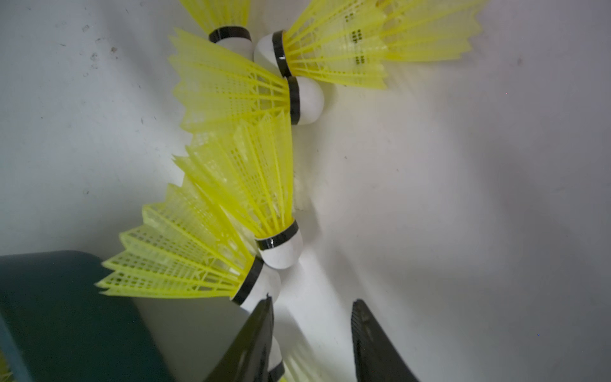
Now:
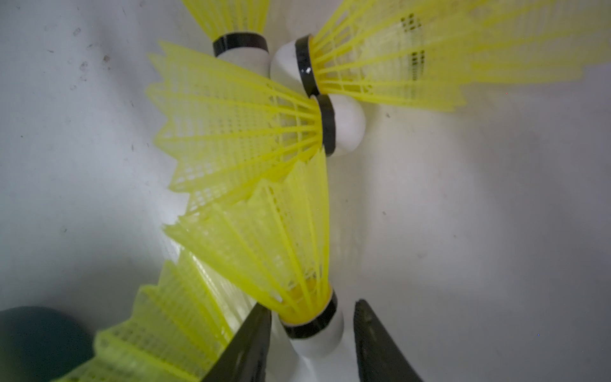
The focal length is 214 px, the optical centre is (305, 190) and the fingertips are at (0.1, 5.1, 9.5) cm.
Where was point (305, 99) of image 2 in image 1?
[277, 77]
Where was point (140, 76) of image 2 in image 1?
[145, 63]
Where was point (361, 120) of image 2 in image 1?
[320, 97]
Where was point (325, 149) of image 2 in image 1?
[291, 114]
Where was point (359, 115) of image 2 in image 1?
[318, 93]
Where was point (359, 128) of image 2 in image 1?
[318, 103]
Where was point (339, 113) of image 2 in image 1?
[302, 89]
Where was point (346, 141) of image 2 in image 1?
[308, 111]
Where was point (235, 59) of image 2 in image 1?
[227, 46]
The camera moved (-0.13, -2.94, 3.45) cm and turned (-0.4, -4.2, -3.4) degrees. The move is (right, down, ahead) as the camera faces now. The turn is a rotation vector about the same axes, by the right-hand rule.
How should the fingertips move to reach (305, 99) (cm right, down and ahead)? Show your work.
Same point in image 1: (277, 77)
Lens distortion: small, but non-square pixels can throw off triangulation
Depth ≈ 8.9 cm
Right of the camera ≈ 0.0 cm
Down from the camera ≈ -3.5 cm
From the fingertips = (right, down, depth) - fingertips = (0.0, -3.5, 8.9) - (0.1, 5.1, 9.5) = (-0.1, -8.6, -0.6) cm
Between the fingers? no
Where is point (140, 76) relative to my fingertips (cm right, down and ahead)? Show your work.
Same point in image 1: (145, 63)
Lens distortion: small
With the camera's turn undone = (145, 63) rotated by (0.4, 4.2, 3.4) degrees = (175, 59)
Disparity in x = 175 - 140 = 35 px
Pixels from centre = 175 - 305 = -130 px
Depth = (focal length × move right - pixels from centre × move ahead) / disparity = (214 × (-0.13) - (-130) × 3.45) / 35 = (-27.82 - (-448.5)) / 35 = 420.68 / 35 = 12.0 cm
Right of the camera ≈ -9.3 cm
Down from the camera ≈ -5.9 cm
From the fingertips = (right, down, depth) - fingertips = (-9.3, -5.9, 12.0) - (0.1, 5.1, 9.5) = (-9.4, -11.0, 2.5) cm
Between the fingers? no
